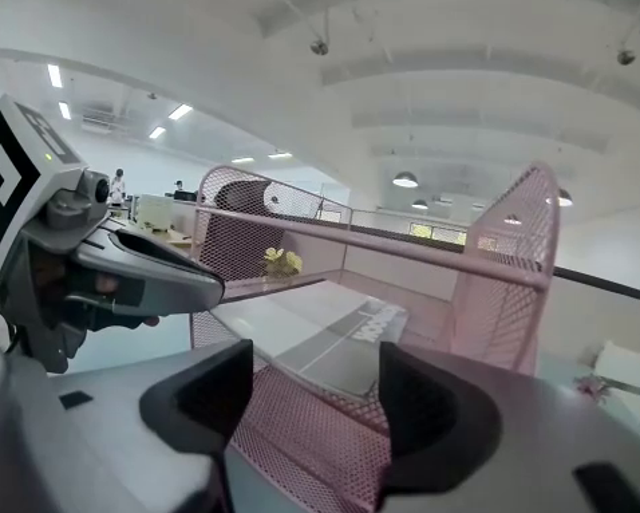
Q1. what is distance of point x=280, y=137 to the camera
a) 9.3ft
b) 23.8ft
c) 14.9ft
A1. a

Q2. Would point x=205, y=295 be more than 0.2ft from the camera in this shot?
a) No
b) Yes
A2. b

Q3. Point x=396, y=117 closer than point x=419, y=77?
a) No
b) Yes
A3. a

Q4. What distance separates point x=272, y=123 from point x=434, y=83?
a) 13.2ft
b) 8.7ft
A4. b

